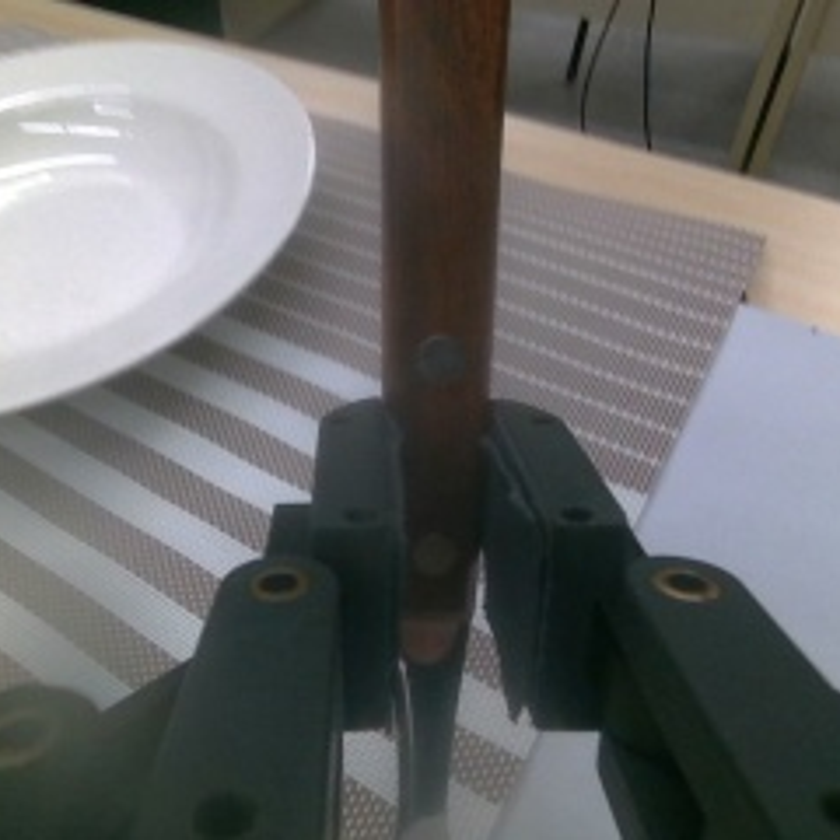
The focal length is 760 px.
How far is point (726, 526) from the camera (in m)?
0.198
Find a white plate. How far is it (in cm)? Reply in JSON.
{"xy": [15, 225], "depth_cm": 29.7}
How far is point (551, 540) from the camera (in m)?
0.069
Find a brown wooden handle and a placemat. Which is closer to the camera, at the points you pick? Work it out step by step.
Brown wooden handle: at (442, 323), depth ~ 8.2 cm
Placemat: at (5, 551), depth ~ 21.0 cm
Depths: 8.2 < 21.0
Answer: brown wooden handle
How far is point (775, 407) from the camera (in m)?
0.220
